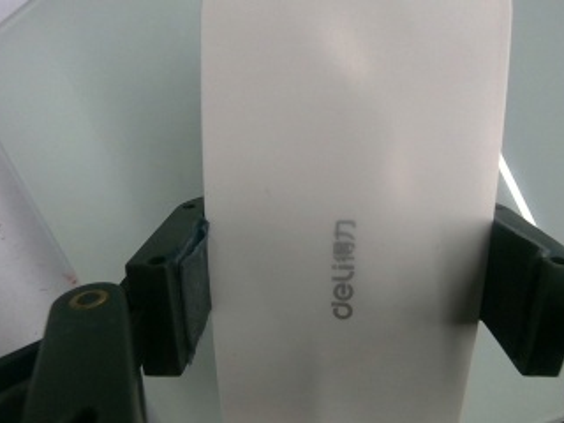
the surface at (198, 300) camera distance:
8 centimetres
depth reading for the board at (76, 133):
14 centimetres
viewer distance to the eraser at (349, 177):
8 centimetres
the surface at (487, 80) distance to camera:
8 centimetres
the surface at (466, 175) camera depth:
8 centimetres
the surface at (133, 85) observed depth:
14 centimetres
